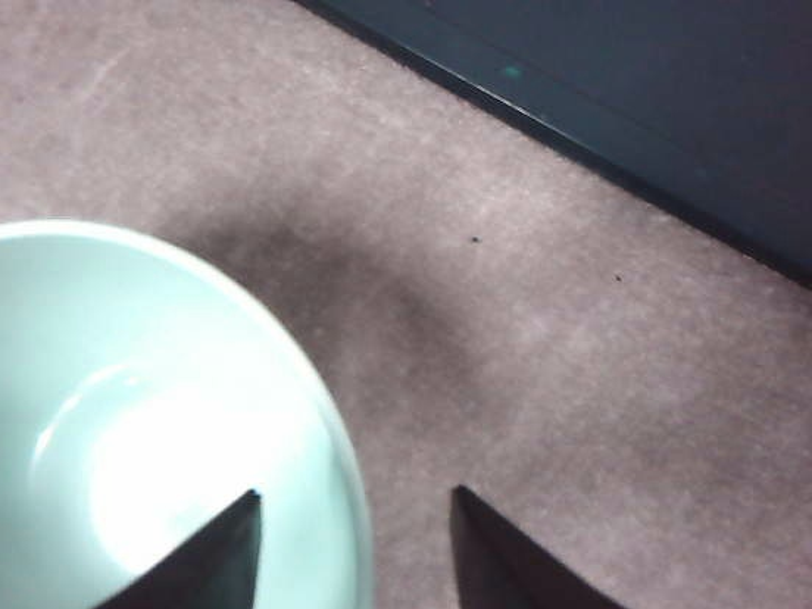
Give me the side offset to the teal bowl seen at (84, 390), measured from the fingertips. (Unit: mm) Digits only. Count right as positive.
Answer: -68
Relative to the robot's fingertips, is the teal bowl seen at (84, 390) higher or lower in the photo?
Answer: higher
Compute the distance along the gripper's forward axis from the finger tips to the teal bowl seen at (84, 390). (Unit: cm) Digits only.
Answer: 4.7
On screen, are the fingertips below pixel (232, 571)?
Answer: no
